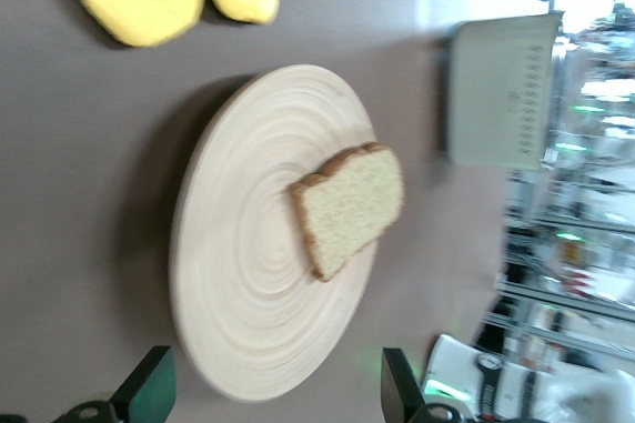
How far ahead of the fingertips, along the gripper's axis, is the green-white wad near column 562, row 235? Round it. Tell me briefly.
This photo doesn't show any green-white wad.
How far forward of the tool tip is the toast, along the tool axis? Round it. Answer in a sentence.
Measured along the approach axis, the fingertips are short of the toast by 30cm.
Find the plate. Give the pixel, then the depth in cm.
column 256, row 279, 39cm
